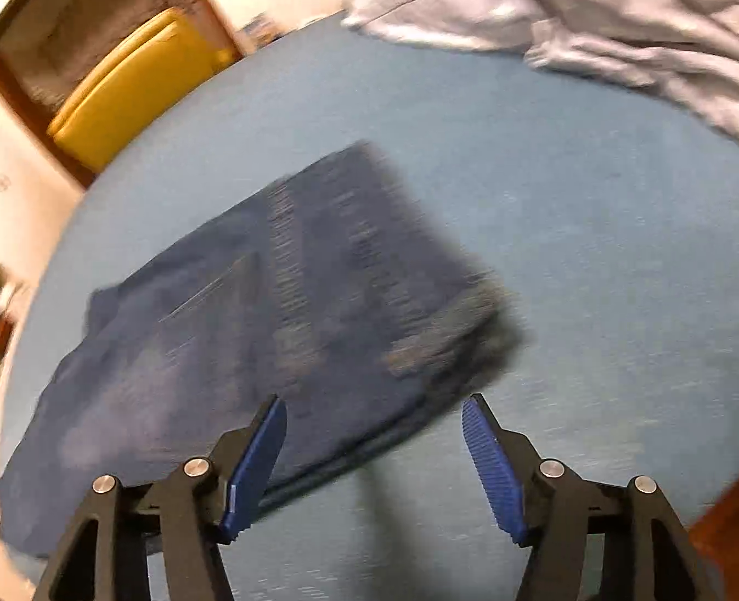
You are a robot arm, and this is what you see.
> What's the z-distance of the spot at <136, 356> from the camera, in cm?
24.8 centimeters
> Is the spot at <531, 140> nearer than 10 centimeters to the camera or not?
no
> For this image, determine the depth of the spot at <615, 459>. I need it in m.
0.117 meters
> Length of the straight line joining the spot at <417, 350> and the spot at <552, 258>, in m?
0.108 meters
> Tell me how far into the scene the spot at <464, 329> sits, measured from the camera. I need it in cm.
14.4 centimeters
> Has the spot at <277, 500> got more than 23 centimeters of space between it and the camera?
no
